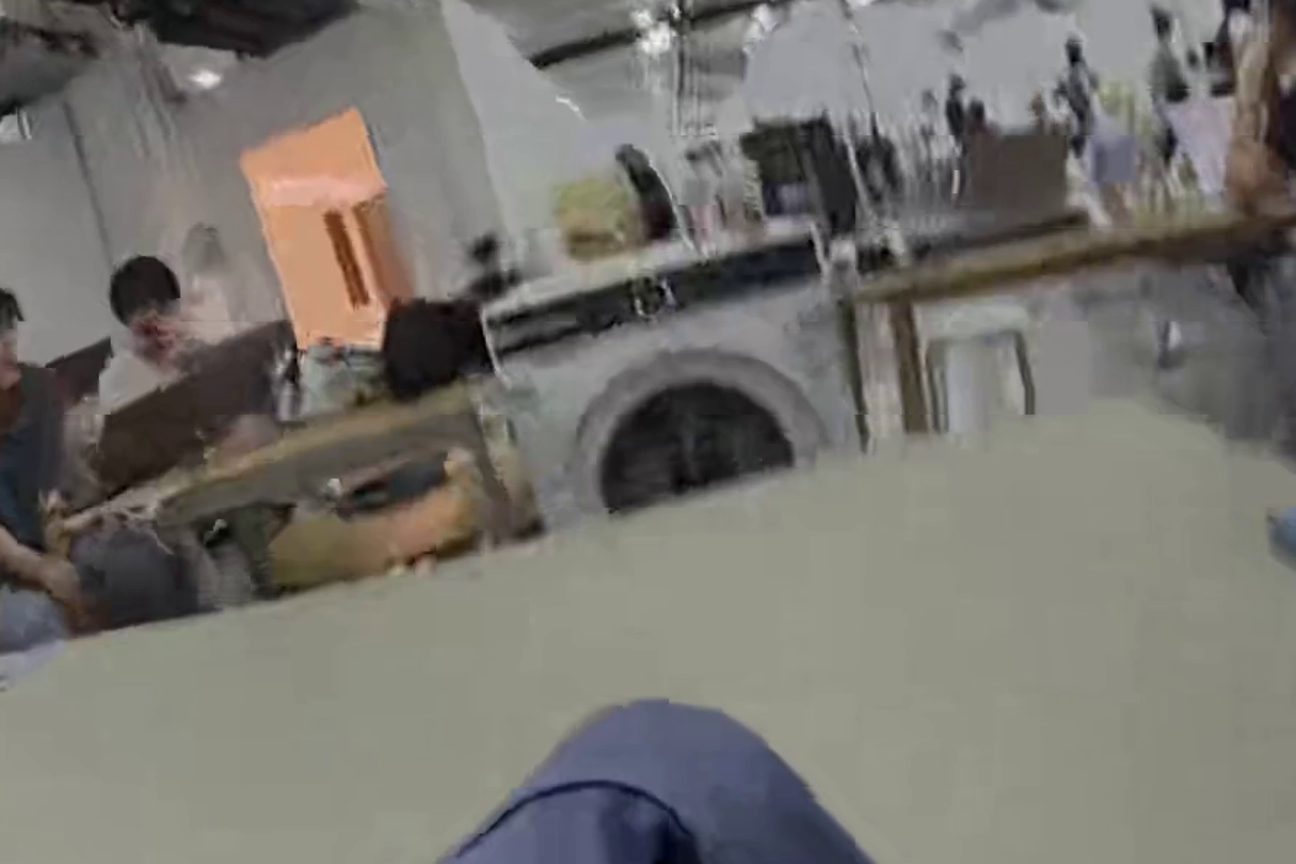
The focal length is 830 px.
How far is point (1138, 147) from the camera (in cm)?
131.6
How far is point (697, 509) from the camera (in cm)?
105.3
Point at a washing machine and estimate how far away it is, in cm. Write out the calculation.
Pixel: (668, 371)
Opposite edges: (510, 411), (840, 327)
Size in the image = sqrt((840 - 510)**2 + (411 - 327)**2) = 341 px
Real size ~ 58.0 cm
Depth = focal length * real size / size in the image = 830 * 58.0 / 341 = 141.2 cm
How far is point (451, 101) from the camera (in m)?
5.70
